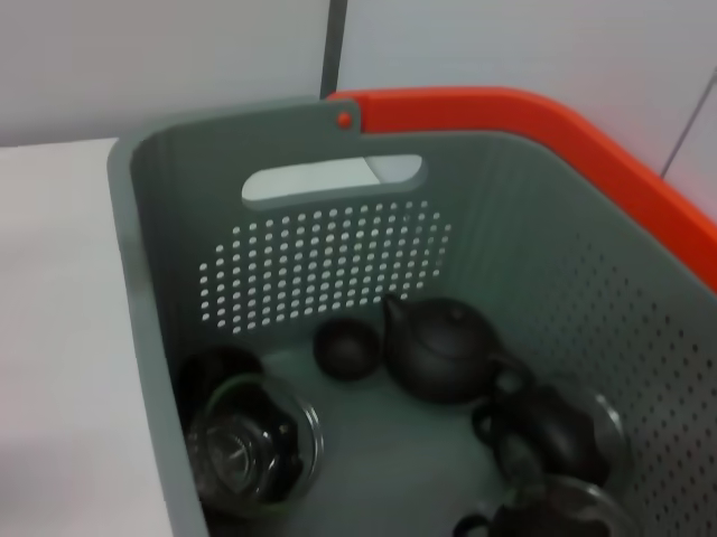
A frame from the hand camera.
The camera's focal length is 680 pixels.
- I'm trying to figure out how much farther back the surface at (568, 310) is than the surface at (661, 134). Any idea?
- Close to 62 millimetres.
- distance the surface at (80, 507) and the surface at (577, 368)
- Around 298 millimetres, point to point.
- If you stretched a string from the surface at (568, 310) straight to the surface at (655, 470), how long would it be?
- Roughly 100 millimetres.
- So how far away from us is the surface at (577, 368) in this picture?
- 416 millimetres from the camera.
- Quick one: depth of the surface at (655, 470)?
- Close to 377 millimetres.
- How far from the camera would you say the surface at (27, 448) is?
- 399 millimetres.
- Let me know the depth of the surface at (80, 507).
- Roughly 377 millimetres from the viewpoint.
